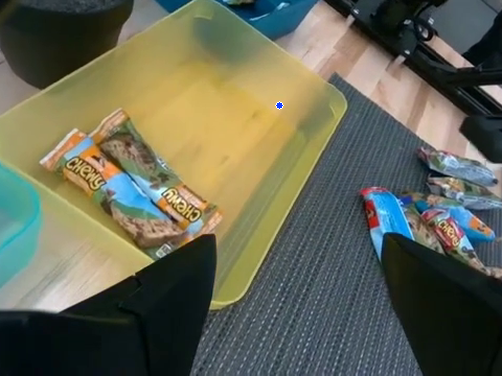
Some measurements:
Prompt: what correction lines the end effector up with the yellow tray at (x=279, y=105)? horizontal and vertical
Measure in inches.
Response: 0.0 in to the left, then 0.6 in up

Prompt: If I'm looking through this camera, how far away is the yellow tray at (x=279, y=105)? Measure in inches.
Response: 15.5 in

